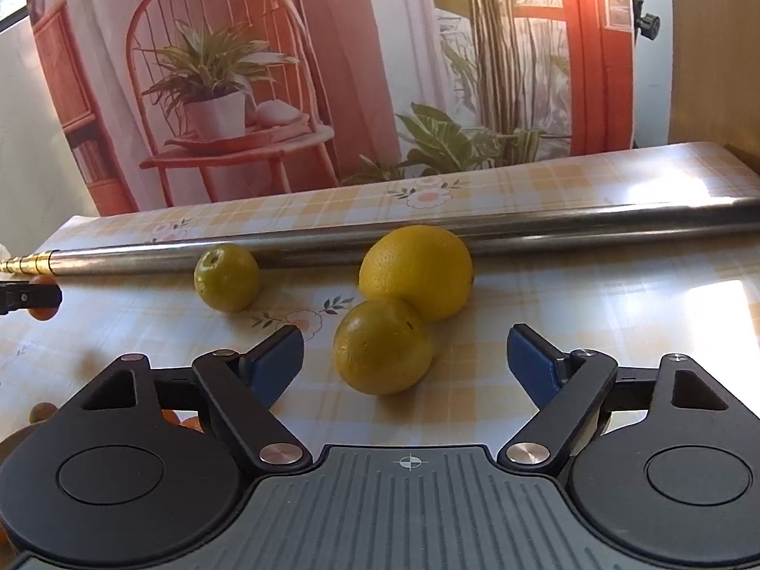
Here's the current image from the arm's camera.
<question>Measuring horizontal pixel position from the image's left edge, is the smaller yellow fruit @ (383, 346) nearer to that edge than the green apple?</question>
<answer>no</answer>
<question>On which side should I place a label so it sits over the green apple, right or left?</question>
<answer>left</answer>
